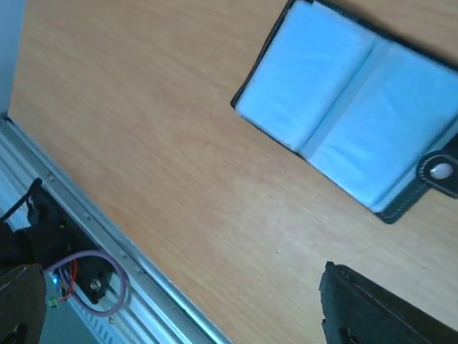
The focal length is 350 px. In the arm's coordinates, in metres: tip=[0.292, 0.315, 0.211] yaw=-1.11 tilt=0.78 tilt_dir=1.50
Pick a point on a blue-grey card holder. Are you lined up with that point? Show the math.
Blue-grey card holder: pixel (372, 107)
Going straight down, the gripper lands at: (363, 189)
Gap right in the picture ≈ 0.003 m
Gap up in the picture ≈ 0.056 m
Picture right, in the arm's axes = (cos(yaw), sin(yaw)) = (cos(-1.11), sin(-1.11)) = (0.445, -0.896)
Picture up, in the arm's axes = (-sin(yaw), cos(yaw)) = (0.896, 0.445)
Move = gap right × picture right + gap up × picture up = 0.003 × (0.445, -0.896) + 0.056 × (0.896, 0.445) = (0.052, 0.022) m
Goal = tip + move = (0.292, 0.315) + (0.052, 0.022) = (0.344, 0.337) m
Distance to move = √(0.052² + 0.022²) = 0.056 m
Lined up (within 0.02 m)? 0.056 ≥ 0.02, so no
